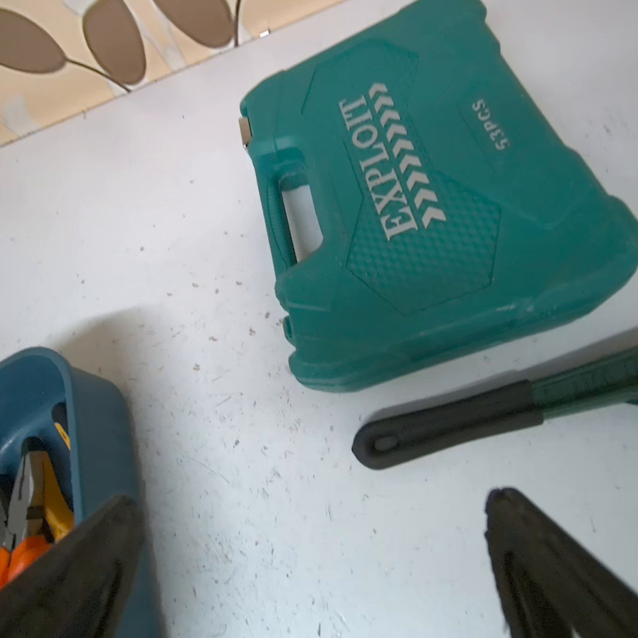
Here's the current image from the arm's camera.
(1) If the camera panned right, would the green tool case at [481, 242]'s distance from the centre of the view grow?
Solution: no
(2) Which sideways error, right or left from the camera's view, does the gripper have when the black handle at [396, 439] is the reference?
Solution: left
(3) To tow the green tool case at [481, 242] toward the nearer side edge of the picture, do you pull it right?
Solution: yes
